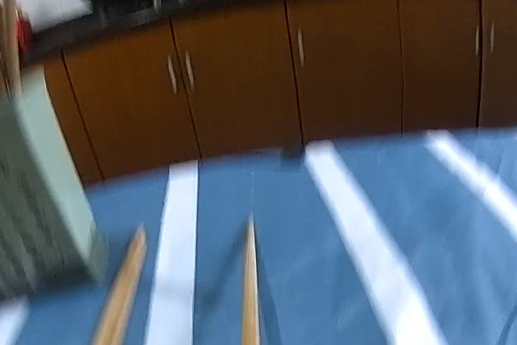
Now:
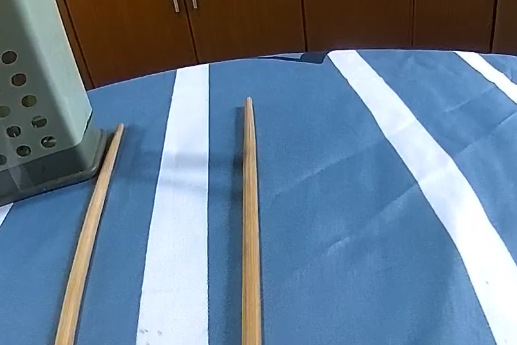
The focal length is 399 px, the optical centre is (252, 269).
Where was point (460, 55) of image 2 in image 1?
[429, 146]
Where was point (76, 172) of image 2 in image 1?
[81, 272]
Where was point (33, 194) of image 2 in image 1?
[44, 289]
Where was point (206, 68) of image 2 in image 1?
[195, 168]
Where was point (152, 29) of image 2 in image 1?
[152, 104]
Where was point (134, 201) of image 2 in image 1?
[133, 299]
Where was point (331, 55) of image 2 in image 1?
[310, 154]
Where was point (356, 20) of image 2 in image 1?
[348, 88]
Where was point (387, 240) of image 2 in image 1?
[337, 341]
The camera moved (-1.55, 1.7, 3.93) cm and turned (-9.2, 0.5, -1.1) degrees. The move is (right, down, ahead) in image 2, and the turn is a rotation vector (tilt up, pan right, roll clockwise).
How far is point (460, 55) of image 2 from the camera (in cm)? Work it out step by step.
Match in image 1: (429, 146)
Lens distortion: too large to triangulate
Estimated depth ≈ 29.2 cm
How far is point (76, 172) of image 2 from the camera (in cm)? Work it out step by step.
Match in image 1: (81, 272)
Lens distortion: too large to triangulate
Estimated depth ≈ 21.3 cm
